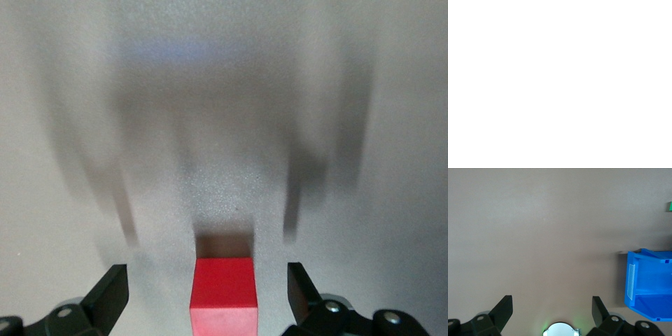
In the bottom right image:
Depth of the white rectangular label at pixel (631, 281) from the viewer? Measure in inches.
21.8 in or so.
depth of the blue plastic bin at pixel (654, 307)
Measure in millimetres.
Maybe 554 mm.
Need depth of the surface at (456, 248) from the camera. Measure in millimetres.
640 mm from the camera.
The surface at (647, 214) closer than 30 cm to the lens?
No
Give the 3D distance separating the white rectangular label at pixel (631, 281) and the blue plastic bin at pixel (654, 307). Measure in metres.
I'd say 0.147 m.
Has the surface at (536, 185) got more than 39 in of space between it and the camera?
No
